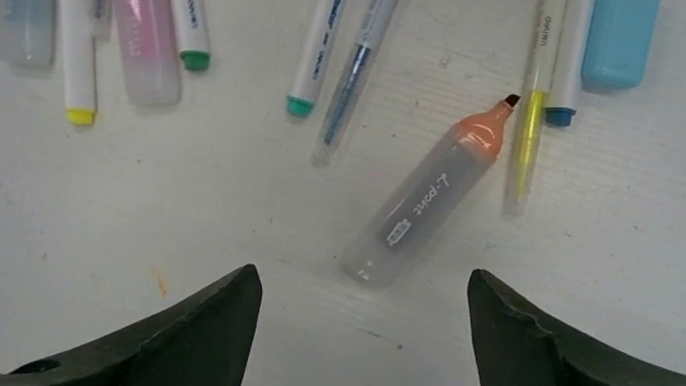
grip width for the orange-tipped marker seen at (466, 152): 24 mm
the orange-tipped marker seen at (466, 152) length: 109 mm
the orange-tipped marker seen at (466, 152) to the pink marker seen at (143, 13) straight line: 155 mm
